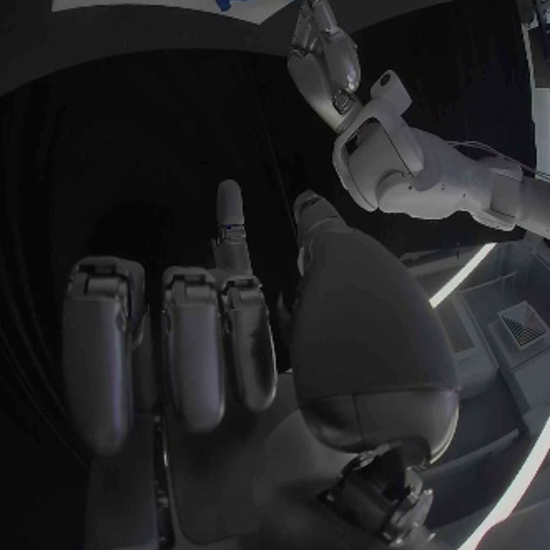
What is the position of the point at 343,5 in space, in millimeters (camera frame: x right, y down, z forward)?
(163, -506, 355)

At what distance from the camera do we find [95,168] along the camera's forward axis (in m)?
0.535

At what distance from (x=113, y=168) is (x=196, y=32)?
0.477 metres

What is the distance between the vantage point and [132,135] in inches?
22.64

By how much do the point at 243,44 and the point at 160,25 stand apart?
256 millimetres

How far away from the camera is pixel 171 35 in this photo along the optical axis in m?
0.264

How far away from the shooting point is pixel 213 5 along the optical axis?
232 mm

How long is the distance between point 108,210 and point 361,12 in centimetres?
89.1

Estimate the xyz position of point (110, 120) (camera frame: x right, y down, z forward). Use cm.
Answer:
(-52.6, -37.7, 51.9)

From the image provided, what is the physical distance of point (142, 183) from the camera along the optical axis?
2.054 feet

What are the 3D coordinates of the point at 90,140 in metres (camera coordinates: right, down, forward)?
(-0.582, -0.320, 0.500)

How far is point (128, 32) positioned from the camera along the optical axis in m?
0.199

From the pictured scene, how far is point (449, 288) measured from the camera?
155.5cm

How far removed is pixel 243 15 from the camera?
0.293m

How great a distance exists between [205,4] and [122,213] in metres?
0.576

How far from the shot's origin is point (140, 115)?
0.570 metres
